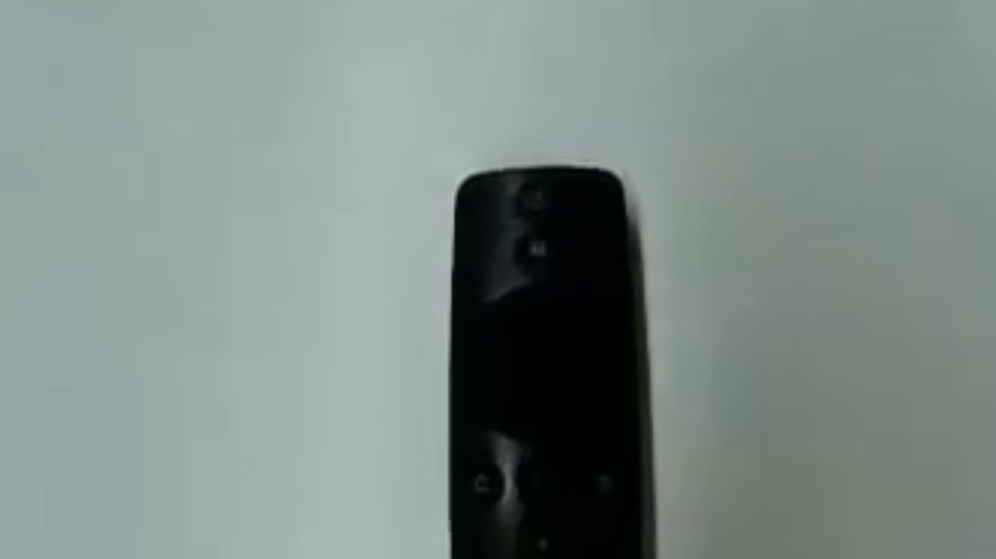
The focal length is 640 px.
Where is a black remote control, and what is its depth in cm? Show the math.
Position in the image: (543, 476)
Edge pixels: (448, 525), (652, 513)
Apparent span = √((652 - 448)² + (525 - 513)²) = 204 px
Physical span ≈ 3.9 cm
Depth = focal length · physical span / apparent span = 640 · 3.9 / 204 = 12.2 cm
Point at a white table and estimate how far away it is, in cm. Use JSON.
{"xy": [106, 232], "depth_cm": 15.5}
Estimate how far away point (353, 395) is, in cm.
14.0
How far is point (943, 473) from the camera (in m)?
0.129
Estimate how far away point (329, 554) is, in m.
0.131
